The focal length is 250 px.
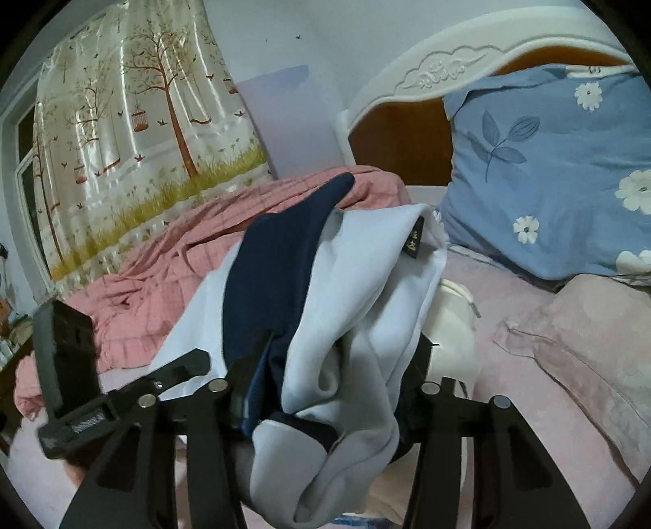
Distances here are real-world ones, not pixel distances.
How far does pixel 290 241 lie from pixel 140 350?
567mm

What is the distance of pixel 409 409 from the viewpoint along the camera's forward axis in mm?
71

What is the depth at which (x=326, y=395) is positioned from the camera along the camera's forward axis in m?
0.081

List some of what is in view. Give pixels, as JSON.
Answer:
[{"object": "pink pillow", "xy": [589, 346]}, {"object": "blue flowered pillow", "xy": [549, 171]}, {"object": "pale pink sheet", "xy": [542, 400]}, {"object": "white carved headboard", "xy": [443, 68]}, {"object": "white cushion", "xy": [455, 325]}]

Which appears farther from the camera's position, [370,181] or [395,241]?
[370,181]

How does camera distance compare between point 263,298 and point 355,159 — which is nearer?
point 263,298

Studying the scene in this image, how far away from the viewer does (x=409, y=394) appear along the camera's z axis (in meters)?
0.077

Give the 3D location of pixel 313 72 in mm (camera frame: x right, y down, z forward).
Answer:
(-58, -1056, 994)

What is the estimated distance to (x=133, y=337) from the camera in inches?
17.92

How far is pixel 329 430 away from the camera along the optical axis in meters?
0.076

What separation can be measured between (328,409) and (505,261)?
1.286 feet

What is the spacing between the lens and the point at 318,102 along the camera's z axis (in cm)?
105.7

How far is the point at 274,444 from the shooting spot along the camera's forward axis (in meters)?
0.064

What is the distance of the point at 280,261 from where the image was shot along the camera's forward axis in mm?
123

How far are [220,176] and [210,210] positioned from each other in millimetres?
387

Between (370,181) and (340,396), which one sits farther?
(370,181)

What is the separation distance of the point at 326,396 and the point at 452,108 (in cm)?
63.0

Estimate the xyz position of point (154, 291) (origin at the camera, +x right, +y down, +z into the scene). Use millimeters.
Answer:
(-395, 40, 484)
